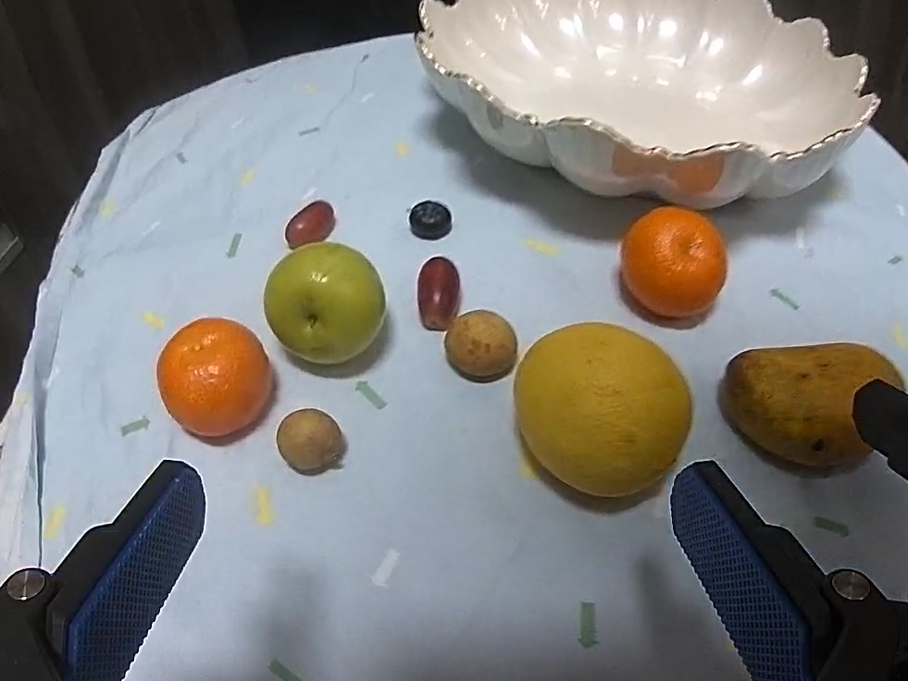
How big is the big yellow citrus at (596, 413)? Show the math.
True size ~ 5.1 cm
Edge pixels: (561, 481), (638, 334)
Size in pixels = sqrt((638 - 561)**2 + (481 - 334)**2) = 166 px
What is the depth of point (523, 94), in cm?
35.7
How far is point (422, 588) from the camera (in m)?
0.166
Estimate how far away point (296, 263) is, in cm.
20.9
